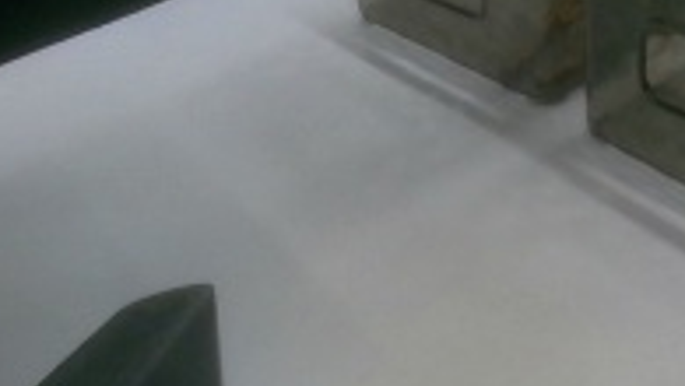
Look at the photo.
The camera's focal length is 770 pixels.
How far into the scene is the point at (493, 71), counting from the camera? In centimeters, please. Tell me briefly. Roughly 34.8 centimetres from the viewpoint.
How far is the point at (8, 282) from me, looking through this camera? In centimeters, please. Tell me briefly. That's 32.0 centimetres.
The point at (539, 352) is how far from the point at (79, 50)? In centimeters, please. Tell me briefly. approx 35.5 centimetres
